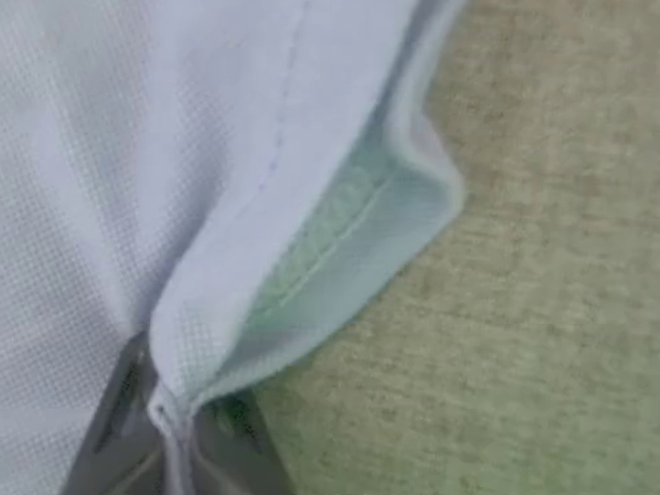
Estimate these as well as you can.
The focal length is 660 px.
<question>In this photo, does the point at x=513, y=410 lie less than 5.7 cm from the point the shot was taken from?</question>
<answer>nope</answer>
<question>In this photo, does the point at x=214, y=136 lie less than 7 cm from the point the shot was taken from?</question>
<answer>nope</answer>
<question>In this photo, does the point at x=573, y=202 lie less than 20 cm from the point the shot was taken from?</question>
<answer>yep</answer>
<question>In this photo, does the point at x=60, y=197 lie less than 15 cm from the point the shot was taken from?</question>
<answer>yep</answer>
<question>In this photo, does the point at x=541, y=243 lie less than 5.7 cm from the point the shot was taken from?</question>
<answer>nope</answer>
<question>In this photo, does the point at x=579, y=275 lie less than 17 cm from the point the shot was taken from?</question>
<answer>yep</answer>
